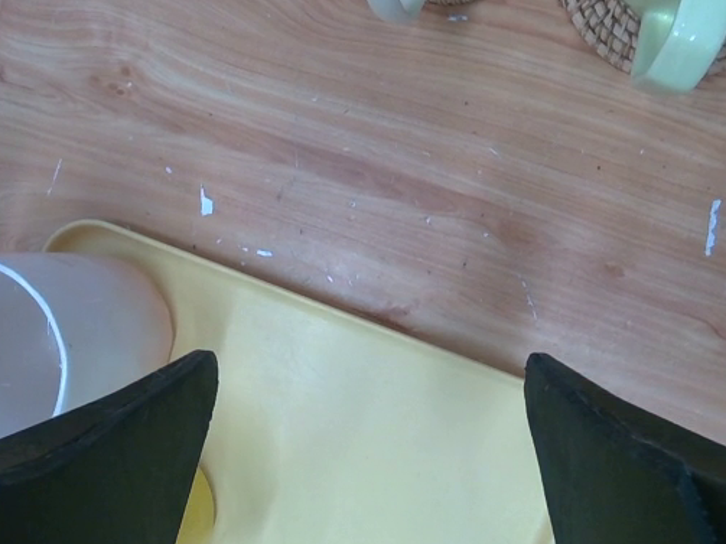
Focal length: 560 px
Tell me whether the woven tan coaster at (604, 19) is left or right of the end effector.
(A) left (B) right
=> (B)
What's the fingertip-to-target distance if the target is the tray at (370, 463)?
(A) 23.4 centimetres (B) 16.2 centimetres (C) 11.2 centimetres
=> (B)
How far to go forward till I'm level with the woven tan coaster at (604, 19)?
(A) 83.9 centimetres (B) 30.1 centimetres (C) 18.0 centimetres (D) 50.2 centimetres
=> (C)
